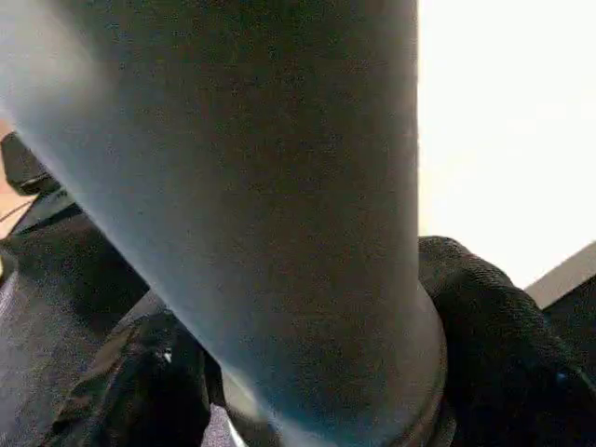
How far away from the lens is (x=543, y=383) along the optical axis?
61 millimetres

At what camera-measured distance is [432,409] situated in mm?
75

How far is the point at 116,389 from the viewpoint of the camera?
2.51 inches

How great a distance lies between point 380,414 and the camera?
7.4 cm

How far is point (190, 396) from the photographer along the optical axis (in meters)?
0.075

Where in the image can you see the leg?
(234, 187)
